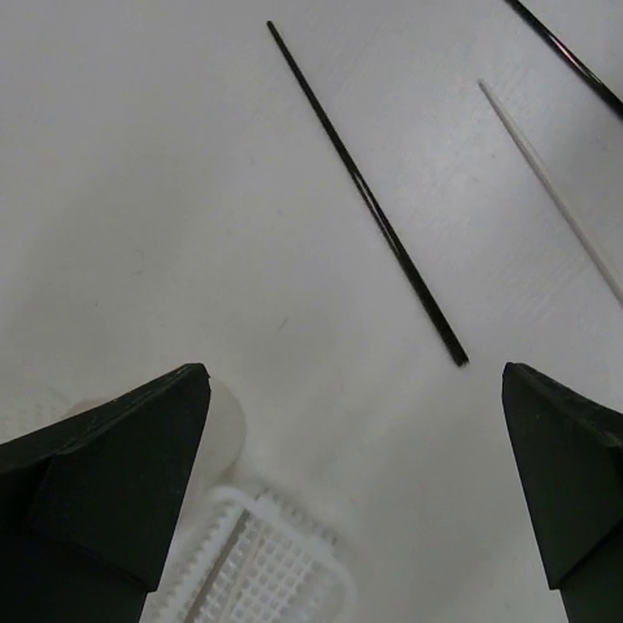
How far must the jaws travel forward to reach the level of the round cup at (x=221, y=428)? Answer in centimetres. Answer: 4.9 cm
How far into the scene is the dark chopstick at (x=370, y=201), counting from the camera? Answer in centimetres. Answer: 28.8 cm
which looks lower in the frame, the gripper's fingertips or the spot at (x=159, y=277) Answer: the gripper's fingertips
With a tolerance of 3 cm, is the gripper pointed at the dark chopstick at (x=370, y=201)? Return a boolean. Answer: false
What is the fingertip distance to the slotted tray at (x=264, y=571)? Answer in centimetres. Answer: 22.5 cm
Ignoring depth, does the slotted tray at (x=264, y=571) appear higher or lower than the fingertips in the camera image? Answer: lower
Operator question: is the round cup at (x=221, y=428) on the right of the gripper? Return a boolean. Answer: false
